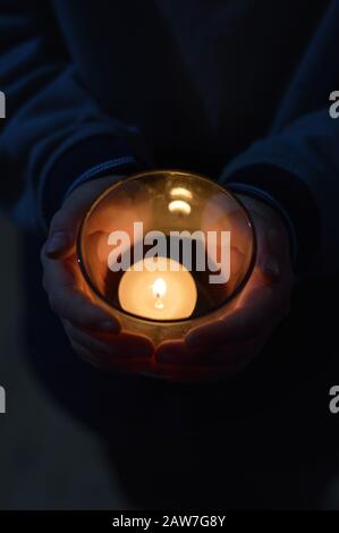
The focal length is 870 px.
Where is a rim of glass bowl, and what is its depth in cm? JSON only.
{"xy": [155, 174], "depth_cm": 48.0}
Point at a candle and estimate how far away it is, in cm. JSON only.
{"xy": [158, 289], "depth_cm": 51.5}
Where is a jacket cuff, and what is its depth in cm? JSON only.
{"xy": [85, 169], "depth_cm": 58.9}
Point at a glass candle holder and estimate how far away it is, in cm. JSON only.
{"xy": [166, 252], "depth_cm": 52.1}
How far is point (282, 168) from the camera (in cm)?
57.8
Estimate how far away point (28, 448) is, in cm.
60.6
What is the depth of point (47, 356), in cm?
62.7
